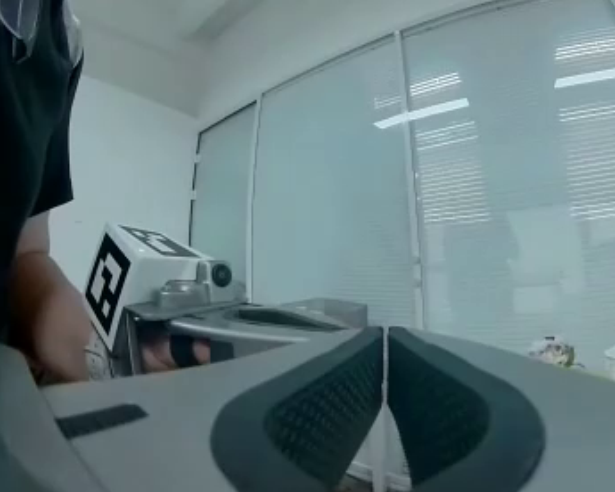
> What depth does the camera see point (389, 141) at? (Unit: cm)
about 114.7 cm
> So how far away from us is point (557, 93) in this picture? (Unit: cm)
about 63.9 cm
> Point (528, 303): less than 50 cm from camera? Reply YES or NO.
NO
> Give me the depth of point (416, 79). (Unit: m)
about 1.050 m
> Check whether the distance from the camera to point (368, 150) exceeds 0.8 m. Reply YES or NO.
YES
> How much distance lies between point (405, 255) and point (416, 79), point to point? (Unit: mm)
about 848 mm
